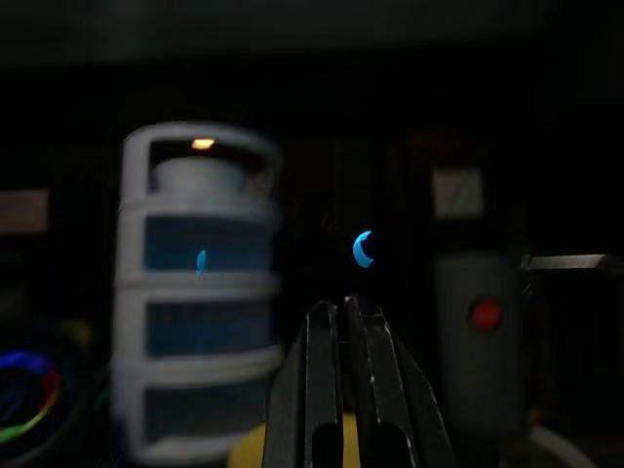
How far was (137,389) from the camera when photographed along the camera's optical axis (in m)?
0.479

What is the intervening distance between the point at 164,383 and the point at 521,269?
0.506m

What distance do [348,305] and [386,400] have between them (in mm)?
31

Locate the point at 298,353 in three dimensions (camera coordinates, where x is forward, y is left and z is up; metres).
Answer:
(0.084, 0.004, -0.026)

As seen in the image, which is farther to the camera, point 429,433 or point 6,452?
point 6,452

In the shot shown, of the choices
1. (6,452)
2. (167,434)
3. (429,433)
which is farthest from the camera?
(167,434)

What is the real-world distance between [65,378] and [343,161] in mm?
555

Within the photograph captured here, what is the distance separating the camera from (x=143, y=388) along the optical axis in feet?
1.567

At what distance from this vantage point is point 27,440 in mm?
380

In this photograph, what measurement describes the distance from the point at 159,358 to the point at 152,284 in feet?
0.302

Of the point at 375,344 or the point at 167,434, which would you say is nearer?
the point at 375,344

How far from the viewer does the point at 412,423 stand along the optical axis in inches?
2.66

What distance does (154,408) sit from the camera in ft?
1.570

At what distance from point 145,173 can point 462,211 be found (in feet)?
1.772

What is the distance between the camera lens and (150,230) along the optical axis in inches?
20.85

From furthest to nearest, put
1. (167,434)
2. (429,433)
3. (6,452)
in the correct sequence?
(167,434) > (6,452) > (429,433)

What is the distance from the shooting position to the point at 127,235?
524 mm

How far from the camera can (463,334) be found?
1.827 feet

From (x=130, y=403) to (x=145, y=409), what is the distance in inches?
0.92

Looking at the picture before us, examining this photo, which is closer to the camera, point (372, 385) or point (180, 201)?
point (372, 385)

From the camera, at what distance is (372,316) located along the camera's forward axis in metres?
0.094

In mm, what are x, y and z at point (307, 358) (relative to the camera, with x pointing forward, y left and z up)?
(82, 2, -26)

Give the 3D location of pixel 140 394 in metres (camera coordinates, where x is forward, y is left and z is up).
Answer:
(0.478, 0.215, -0.197)
